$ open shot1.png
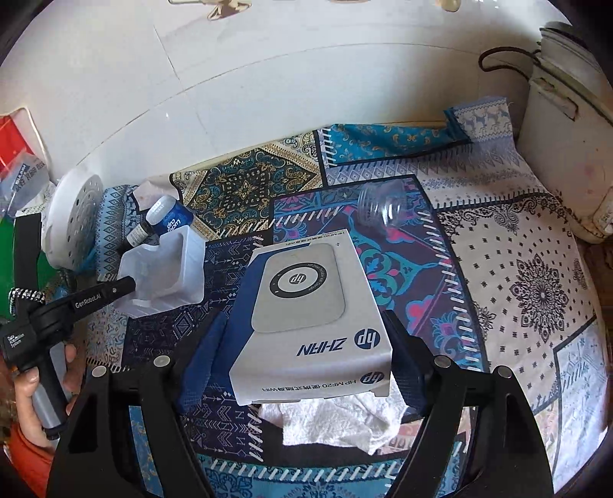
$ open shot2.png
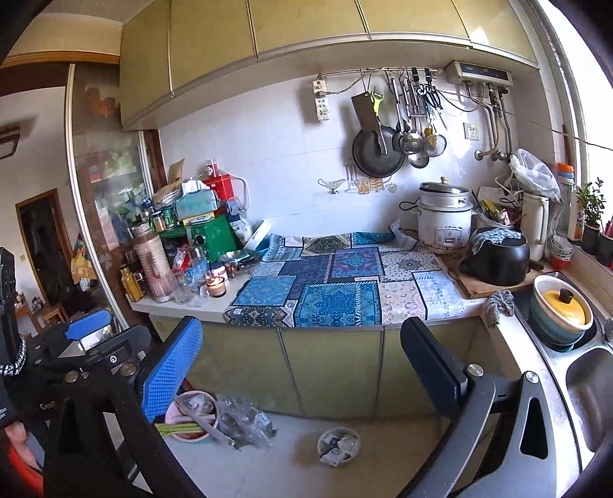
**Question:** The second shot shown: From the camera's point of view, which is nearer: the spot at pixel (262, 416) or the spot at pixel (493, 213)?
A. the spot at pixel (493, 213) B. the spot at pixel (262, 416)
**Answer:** A.

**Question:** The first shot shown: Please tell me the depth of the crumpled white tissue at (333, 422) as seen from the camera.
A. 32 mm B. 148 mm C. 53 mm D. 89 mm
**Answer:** B.

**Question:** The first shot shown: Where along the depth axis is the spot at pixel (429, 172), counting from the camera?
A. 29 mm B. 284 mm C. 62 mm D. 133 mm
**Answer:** B.

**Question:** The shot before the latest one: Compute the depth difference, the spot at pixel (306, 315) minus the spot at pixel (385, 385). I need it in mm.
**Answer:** 23 mm.

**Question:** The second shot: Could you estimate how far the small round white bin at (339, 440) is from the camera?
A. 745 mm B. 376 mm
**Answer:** A.

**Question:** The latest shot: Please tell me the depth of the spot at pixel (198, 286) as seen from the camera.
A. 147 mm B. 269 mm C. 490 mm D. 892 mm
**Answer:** D.

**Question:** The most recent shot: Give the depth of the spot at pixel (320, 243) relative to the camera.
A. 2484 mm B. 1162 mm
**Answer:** B.

